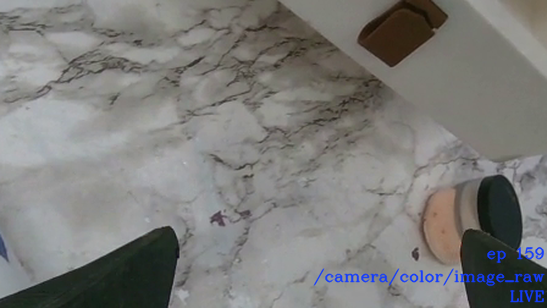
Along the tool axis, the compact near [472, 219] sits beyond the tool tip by 12.3 cm.
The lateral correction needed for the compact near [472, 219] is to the right.
